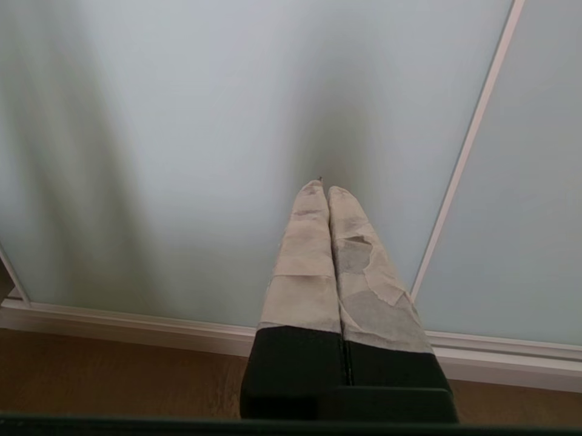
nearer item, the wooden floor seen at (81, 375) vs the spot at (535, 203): The spot at (535, 203)
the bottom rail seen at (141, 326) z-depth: 87 cm
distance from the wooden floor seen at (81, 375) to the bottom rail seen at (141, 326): 16 cm
